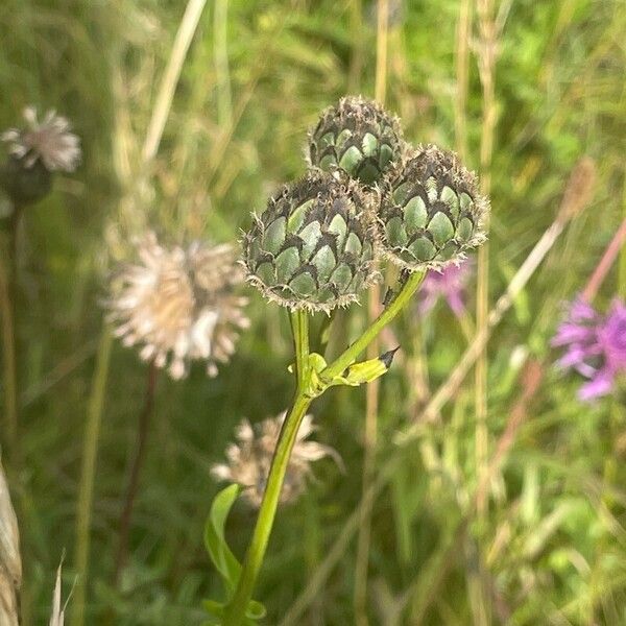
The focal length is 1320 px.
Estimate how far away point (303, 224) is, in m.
0.197
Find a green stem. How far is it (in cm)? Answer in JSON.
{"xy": [291, 435], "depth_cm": 20.1}
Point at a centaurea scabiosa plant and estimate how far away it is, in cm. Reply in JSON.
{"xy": [174, 322], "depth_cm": 29.4}
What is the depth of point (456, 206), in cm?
20.4
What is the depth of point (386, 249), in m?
0.203
